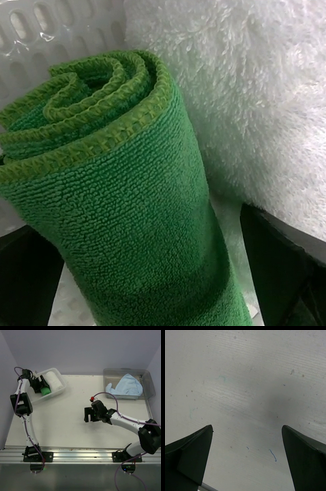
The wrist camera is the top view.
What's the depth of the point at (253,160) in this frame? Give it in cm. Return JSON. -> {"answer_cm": 11.8}
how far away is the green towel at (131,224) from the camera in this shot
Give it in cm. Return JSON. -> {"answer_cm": 8.8}
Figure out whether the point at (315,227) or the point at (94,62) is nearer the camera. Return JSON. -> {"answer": "point at (94,62)"}
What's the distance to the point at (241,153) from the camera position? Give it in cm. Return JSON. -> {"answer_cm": 11.9}
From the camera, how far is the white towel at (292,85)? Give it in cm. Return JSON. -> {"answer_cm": 9.6}
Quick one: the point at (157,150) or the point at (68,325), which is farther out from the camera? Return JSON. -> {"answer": "point at (68,325)"}
